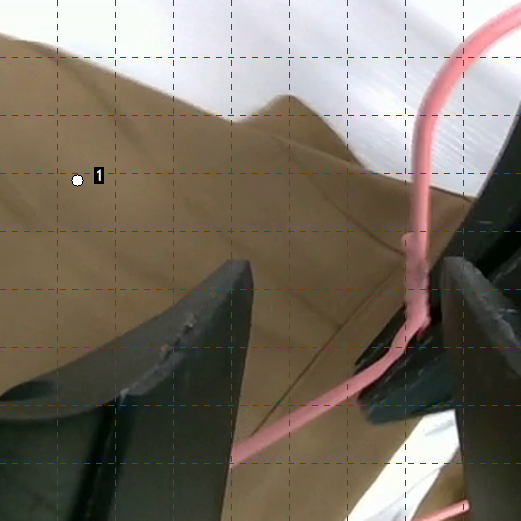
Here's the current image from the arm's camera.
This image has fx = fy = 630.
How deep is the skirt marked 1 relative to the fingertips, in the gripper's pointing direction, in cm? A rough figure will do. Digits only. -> 8
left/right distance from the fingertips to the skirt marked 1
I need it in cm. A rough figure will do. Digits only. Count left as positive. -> +11
